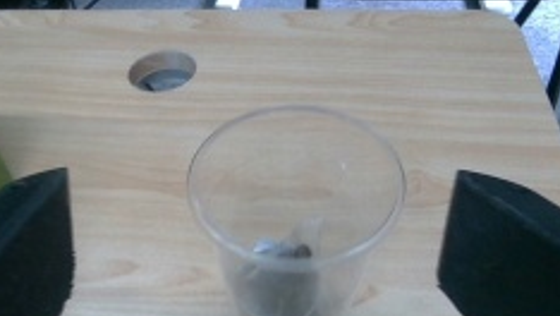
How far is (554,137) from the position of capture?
321 millimetres

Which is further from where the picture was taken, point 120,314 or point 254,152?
point 120,314

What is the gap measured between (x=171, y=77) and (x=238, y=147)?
217 mm

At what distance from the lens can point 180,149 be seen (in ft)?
1.036

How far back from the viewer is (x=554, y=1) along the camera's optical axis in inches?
61.47

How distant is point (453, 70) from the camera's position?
1.199 ft

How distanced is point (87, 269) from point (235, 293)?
0.107m

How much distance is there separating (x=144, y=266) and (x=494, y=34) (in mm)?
294

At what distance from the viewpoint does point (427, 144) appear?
0.316m

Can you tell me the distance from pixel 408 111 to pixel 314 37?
0.328 ft

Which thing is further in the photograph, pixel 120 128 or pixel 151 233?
pixel 120 128

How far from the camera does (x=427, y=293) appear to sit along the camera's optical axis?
0.815 ft

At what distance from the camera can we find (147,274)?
9.94 inches

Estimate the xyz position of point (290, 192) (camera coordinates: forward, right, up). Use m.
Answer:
(0.209, 0.004, -0.014)

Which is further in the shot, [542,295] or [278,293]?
[278,293]

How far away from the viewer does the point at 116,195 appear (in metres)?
0.290

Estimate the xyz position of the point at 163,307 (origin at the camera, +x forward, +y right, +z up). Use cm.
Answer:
(24.0, -5.5, -7.1)

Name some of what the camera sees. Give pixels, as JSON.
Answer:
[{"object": "clear plastic cup", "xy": [293, 226]}]
